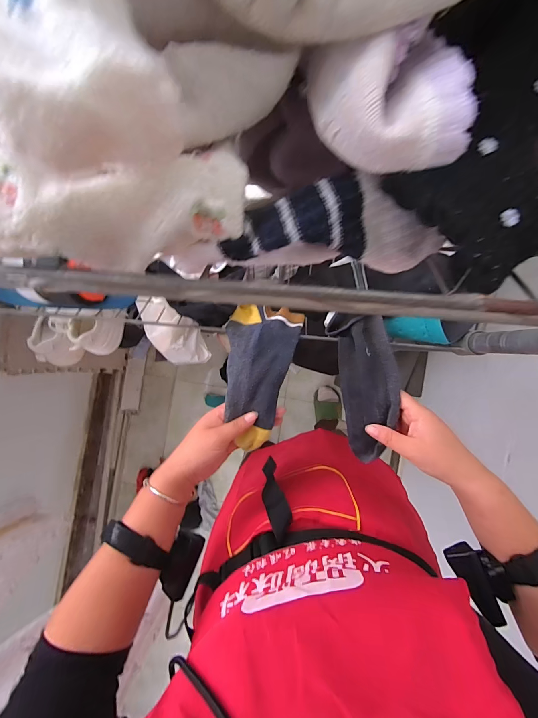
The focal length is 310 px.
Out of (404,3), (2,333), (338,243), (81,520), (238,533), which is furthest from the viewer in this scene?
(81,520)

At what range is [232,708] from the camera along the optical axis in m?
0.184

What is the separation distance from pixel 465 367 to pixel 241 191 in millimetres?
979

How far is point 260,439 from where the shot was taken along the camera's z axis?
42.6 cm

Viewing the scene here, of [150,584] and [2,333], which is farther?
[2,333]

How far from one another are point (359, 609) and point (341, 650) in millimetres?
30

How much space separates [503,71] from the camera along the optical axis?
3.71 inches

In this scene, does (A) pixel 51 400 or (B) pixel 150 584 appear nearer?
(B) pixel 150 584

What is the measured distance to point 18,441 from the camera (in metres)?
0.949

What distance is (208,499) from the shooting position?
1.357 metres

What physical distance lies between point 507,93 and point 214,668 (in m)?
0.329

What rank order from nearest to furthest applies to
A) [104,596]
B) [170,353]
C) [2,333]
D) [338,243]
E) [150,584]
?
[338,243]
[104,596]
[150,584]
[170,353]
[2,333]

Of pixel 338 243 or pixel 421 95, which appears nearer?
pixel 421 95

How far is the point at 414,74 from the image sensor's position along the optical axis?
9.0cm

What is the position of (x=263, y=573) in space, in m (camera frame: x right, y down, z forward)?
(-0.005, 0.230, 0.337)

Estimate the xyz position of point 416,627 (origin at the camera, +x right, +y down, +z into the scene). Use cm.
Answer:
(9.8, 17.8, 20.8)

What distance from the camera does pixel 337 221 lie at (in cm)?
10.8

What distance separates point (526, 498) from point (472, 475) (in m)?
0.421

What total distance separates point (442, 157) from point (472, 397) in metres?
0.926

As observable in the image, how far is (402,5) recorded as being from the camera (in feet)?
0.256

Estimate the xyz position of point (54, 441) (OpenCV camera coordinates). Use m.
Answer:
(-0.763, 0.291, 1.115)

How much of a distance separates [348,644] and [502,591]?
223 mm

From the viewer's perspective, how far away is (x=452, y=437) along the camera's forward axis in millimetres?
354
